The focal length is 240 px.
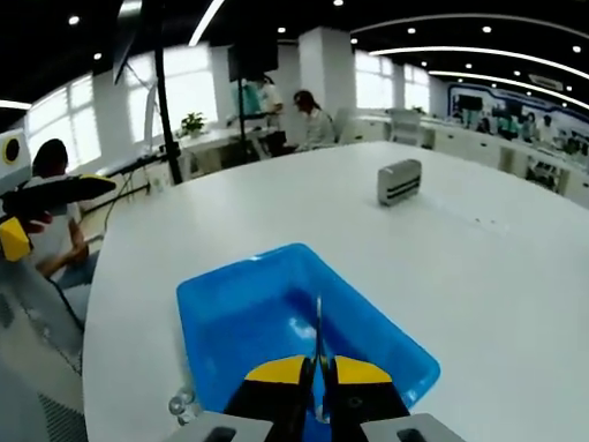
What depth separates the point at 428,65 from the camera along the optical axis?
4.78 metres

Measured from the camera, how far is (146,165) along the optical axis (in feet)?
2.18

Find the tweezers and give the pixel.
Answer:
[319, 343]

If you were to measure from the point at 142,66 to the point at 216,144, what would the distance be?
294.7 centimetres

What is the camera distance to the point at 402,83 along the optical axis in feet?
17.00

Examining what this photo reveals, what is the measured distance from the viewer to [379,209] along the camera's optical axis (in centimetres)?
39.9

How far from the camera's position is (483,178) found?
0.56 meters

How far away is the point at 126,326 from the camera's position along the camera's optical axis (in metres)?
0.20

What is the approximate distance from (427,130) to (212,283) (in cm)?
288.9

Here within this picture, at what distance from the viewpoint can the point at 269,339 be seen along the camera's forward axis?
0.18m

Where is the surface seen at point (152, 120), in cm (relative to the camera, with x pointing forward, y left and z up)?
(65.4, 47.0, 33.5)

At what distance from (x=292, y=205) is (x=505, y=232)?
38.6 cm

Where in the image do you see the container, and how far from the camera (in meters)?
(232, 301), 0.206 meters

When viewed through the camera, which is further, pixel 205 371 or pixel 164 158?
pixel 164 158

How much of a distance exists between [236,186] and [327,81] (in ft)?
12.18

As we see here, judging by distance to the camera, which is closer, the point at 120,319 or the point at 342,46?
the point at 120,319

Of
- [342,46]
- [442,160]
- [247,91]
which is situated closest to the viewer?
[442,160]

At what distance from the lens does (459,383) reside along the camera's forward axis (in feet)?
0.39

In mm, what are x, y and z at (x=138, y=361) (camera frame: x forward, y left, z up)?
(163, 149, -125)
